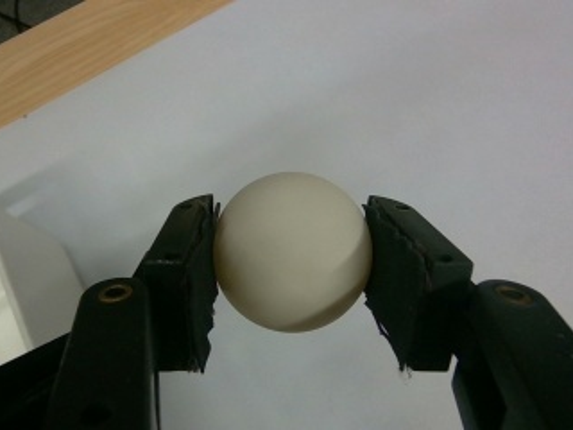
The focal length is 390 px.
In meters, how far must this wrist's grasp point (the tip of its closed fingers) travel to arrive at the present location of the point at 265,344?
0.142

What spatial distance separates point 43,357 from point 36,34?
36.7 cm

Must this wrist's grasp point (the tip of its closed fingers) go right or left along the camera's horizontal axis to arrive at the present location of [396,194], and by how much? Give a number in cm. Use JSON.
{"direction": "right", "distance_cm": 7.4}

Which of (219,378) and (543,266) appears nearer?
(219,378)

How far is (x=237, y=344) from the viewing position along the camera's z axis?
0.771ft

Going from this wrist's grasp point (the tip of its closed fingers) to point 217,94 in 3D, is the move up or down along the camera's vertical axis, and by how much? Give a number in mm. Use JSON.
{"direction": "up", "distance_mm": 98}

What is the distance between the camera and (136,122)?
278mm

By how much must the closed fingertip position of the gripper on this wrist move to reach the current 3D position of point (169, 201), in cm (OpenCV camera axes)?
(-8.1, -1.7, 14.7)

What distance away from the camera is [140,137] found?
275 mm

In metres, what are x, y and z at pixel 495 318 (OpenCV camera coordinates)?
(0.034, 0.017, 0.066)

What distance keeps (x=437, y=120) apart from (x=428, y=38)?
73mm

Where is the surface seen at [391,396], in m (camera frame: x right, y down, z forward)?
(0.060, 0.106, 0.231)

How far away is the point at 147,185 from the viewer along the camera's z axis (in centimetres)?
26.4

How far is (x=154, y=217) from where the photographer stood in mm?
257

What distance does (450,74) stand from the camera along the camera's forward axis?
30.0 centimetres

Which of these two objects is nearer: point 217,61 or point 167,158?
point 167,158

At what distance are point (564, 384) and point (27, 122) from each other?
0.333 m

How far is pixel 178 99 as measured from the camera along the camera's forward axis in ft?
0.937

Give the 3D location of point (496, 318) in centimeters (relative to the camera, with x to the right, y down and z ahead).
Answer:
(3.4, 1.7, 6.6)

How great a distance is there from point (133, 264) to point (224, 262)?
17.9cm

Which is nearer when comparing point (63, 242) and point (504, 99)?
point (63, 242)

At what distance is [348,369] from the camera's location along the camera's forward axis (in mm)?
234

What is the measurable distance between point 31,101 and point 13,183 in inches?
3.45

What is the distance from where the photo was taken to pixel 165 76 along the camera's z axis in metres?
0.291

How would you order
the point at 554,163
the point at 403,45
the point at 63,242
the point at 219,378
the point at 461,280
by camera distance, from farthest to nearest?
the point at 403,45 → the point at 554,163 → the point at 63,242 → the point at 219,378 → the point at 461,280

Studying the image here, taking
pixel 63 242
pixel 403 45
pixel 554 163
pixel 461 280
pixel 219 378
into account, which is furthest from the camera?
pixel 403 45

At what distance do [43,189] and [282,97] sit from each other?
183mm
